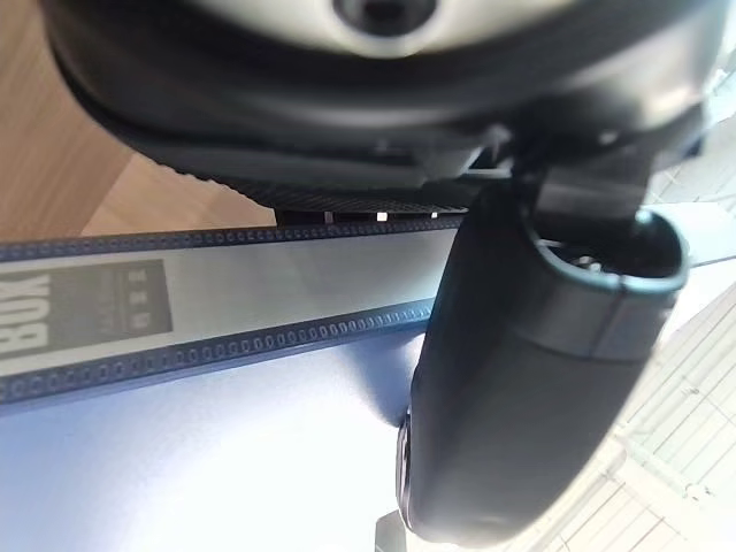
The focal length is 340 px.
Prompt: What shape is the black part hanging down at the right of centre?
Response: It is long and chunky with a rounded lower end.

Prompt: how far behind the surface at (77, 255), depth-wise, is the surface at (405, 267) in mm?
Response: 28

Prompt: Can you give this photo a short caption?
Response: Close-up of black device parts over a bright, pale surface

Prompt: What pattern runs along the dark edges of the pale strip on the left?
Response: A row of small, repeated oval or rectangular marks runs along each edge.

